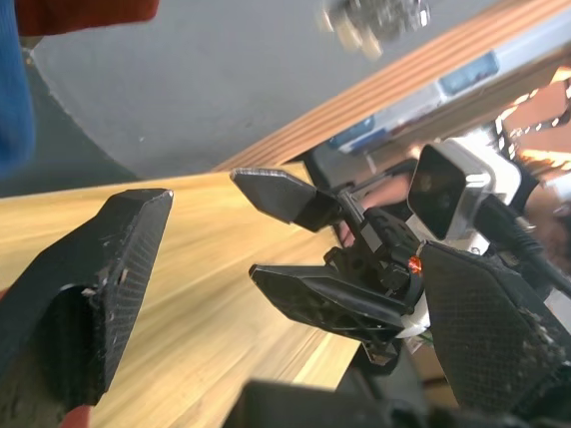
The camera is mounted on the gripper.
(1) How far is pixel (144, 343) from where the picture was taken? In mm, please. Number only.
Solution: 277
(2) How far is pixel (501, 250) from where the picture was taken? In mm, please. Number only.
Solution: 164
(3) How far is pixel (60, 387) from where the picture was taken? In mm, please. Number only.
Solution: 60
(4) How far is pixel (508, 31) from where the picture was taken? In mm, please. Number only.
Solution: 581
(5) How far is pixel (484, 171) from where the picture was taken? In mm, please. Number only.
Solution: 176
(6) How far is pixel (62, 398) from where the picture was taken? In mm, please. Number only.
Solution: 61
